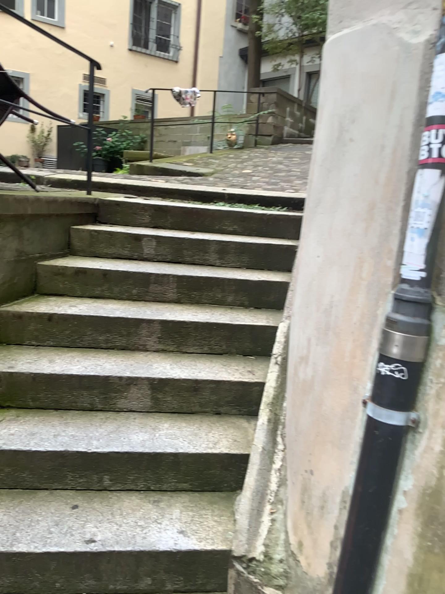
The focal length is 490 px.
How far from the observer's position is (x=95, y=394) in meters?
2.23

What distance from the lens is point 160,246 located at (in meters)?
3.19

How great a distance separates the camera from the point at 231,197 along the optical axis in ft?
12.6

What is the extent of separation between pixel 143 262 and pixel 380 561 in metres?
2.12

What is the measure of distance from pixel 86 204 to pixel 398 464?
254cm

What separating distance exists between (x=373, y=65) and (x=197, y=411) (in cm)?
159

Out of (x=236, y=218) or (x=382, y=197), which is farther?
(x=236, y=218)

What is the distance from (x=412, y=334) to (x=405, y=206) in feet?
1.09

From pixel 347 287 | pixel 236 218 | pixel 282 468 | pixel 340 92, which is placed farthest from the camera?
pixel 236 218

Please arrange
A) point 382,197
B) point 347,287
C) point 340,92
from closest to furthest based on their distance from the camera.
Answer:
1. point 382,197
2. point 347,287
3. point 340,92

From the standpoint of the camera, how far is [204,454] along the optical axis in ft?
6.59

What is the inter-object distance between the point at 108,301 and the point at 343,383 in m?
1.58

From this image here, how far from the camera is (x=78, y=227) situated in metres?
3.11

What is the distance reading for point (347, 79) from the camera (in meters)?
1.55

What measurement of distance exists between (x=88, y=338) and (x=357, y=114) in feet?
5.56

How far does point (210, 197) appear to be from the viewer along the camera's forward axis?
3812 mm

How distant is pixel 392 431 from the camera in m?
1.30

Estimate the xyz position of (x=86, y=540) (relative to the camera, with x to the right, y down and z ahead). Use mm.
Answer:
(-466, 857, 1686)

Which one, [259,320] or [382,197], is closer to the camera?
[382,197]

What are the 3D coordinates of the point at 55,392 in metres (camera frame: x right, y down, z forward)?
(-0.75, 0.46, 2.21)

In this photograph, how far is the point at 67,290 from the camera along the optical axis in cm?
276

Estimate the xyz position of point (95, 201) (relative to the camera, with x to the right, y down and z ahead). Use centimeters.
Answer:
(-85, -59, 331)
